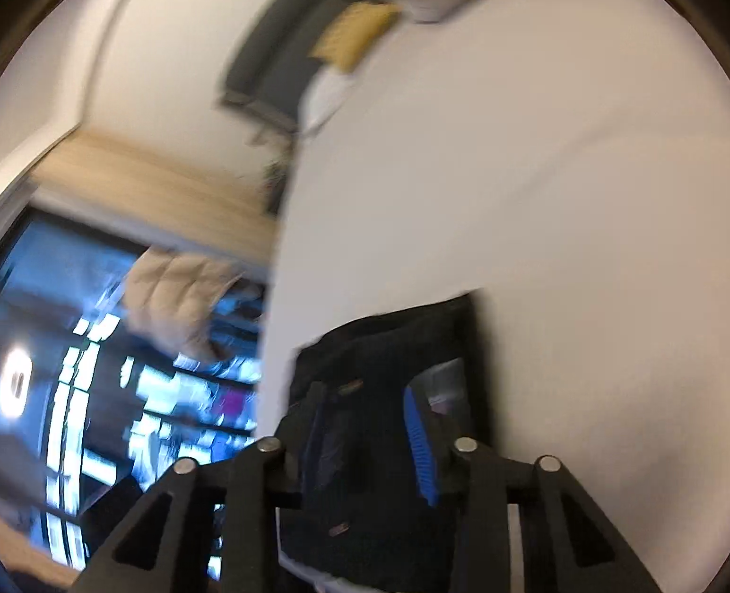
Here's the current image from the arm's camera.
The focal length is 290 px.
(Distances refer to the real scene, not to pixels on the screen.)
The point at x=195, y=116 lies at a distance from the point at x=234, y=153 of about 0.47 metres.
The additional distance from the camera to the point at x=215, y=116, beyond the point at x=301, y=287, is 1.01 metres.
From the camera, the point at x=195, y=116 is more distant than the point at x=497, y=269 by 1.34 metres.
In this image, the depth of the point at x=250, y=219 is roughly 1.96 metres.
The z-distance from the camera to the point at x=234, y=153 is 1.87 metres.
